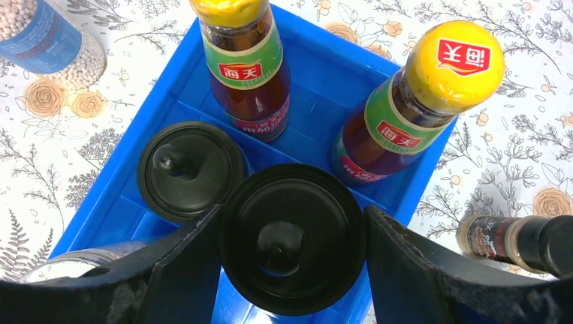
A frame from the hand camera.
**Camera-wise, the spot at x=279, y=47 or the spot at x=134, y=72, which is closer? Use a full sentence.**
Weighing the spot at x=279, y=47 against the spot at x=134, y=72 for camera distance, the nearer is the spot at x=279, y=47.

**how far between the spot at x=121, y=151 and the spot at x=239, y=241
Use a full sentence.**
The estimated distance from the spot at x=239, y=241 to the spot at x=121, y=151 is 13.5 cm.

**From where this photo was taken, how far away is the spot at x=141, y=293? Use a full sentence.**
The spot at x=141, y=293 appears at a camera distance of 6.8 cm.

